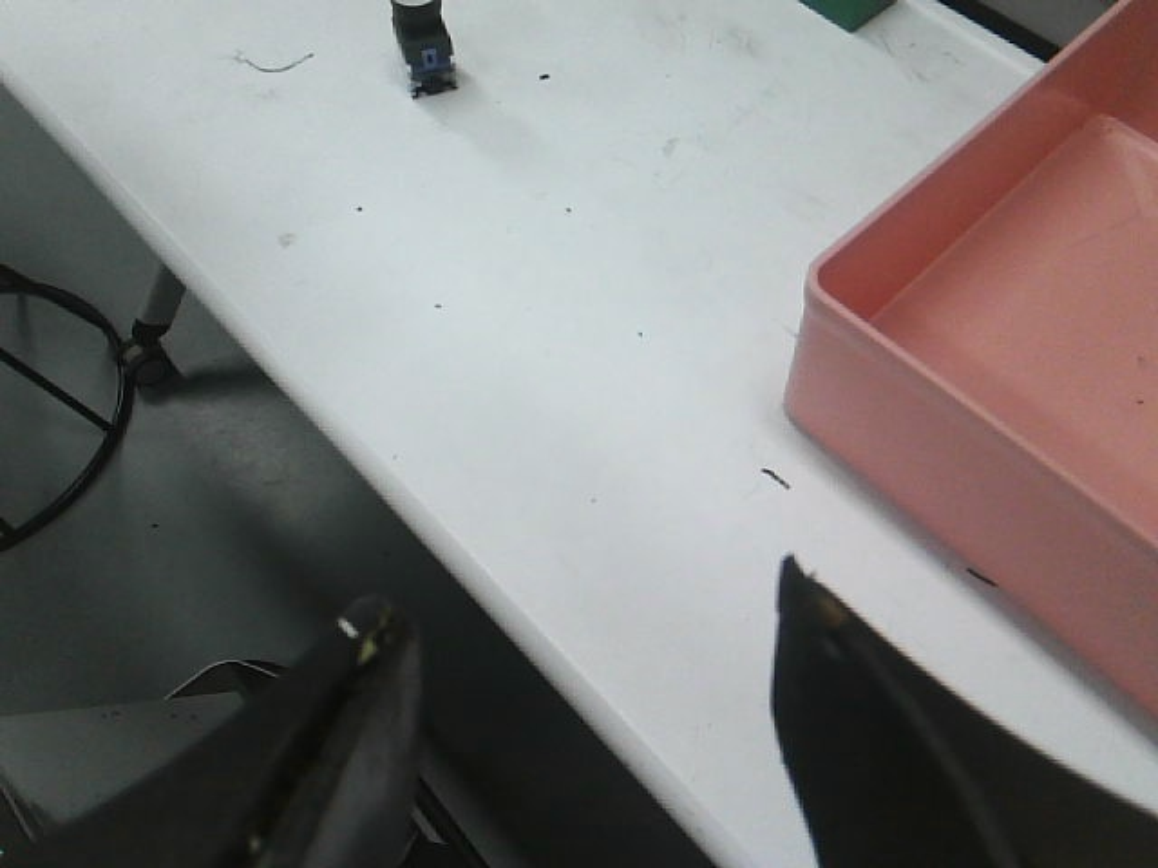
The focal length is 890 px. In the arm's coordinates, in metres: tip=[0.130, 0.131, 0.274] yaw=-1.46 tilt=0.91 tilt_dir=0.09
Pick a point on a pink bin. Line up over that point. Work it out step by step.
Pink bin: pixel (974, 366)
Going straight down, the gripper lands at: (581, 858)
Error right in the image ≈ 0.198 m
Error up in the image ≈ 0.218 m
Image right, in the arm's axes = (cos(yaw), sin(yaw)) = (cos(-1.46), sin(-1.46)) = (0.111, -0.994)
Image up, in the arm's axes = (-sin(yaw), cos(yaw)) = (0.994, 0.111)
Move = error right × image right + error up × image up = 0.198 × (0.111, -0.994) + 0.218 × (0.994, 0.111) = (0.239, -0.173) m
New position = tip + move = (0.130, 0.131) + (0.239, -0.173) = (0.369, -0.042) m
Length of the move = √(0.239² + (-0.173)²) = 0.295 m
Already lined up (within 0.02 m)? 0.295 ≥ 0.02, so no
